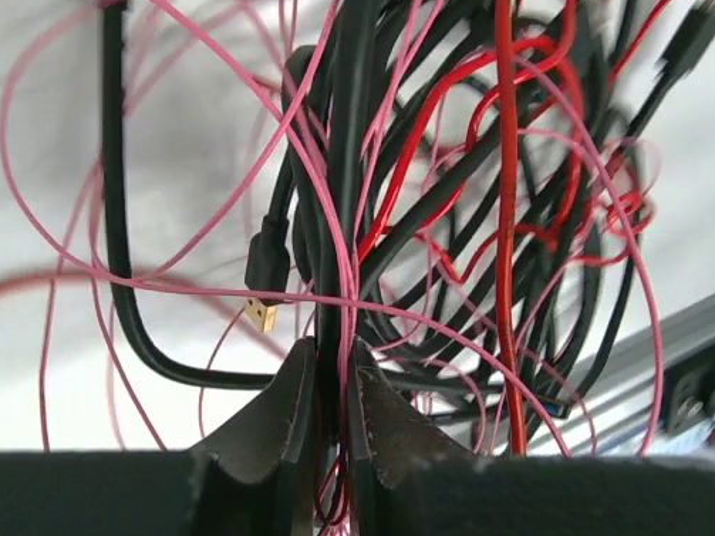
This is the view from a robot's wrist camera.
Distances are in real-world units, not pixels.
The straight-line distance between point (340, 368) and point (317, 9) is 134 millimeters.
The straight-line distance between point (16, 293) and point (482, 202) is 196 millimeters.
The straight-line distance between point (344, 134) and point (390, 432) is 64 millimeters.
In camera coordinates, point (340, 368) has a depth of 126 millimeters.
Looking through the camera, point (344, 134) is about 118 millimeters away.
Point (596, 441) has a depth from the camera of 402 millimeters.
